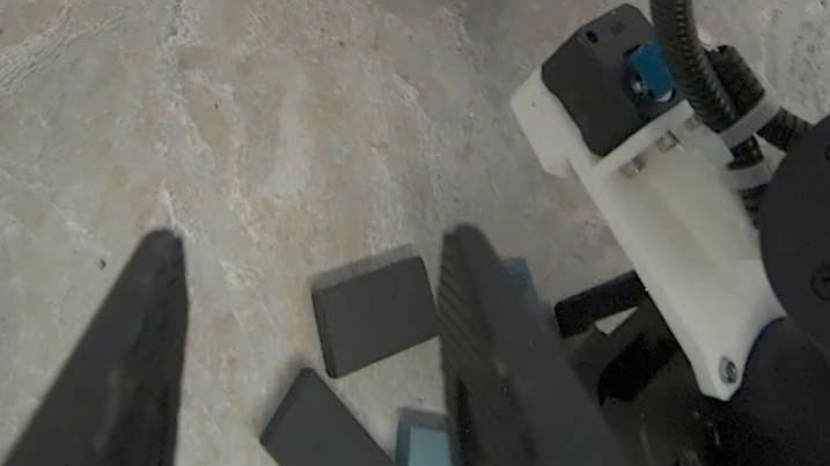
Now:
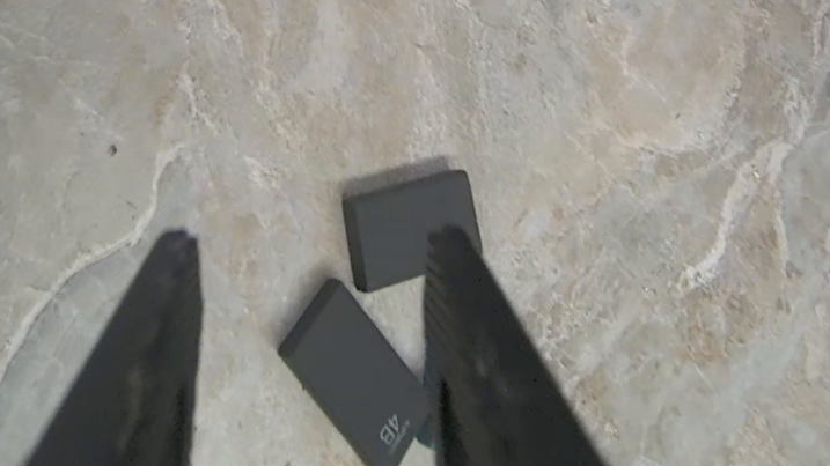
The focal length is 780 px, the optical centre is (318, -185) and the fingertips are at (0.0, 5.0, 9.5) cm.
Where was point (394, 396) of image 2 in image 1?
out of view
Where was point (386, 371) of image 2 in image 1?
[360, 451]
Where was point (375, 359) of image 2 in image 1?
[350, 440]
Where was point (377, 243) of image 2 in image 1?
[345, 331]
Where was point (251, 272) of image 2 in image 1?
[232, 368]
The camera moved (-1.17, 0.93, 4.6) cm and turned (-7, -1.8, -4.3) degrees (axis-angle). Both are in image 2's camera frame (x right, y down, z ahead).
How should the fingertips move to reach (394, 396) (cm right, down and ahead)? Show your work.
In image 1: out of view, so can't triangulate
Depth ≈ 22.7 cm
Right of the camera ≈ 2.2 cm
Down from the camera ≈ 15.9 cm
From the fingertips = (right, down, depth) − fingertips = (2.2, 15.9, 22.7) − (0.0, 5.0, 9.5) = (2.2, 10.9, 13.2) cm
Between the fingers? no
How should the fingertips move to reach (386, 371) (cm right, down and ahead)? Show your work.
In image 1: (360, 451)
Lens distortion: small, but non-square pixels can throw off triangulation
Depth ≈ 22.9 cm
Right of the camera ≈ 2.0 cm
Down from the camera ≈ 15.3 cm
From the fingertips = (right, down, depth) − fingertips = (2.0, 15.3, 22.9) − (0.0, 5.0, 9.5) = (2.0, 10.3, 13.4) cm
Between the fingers? no
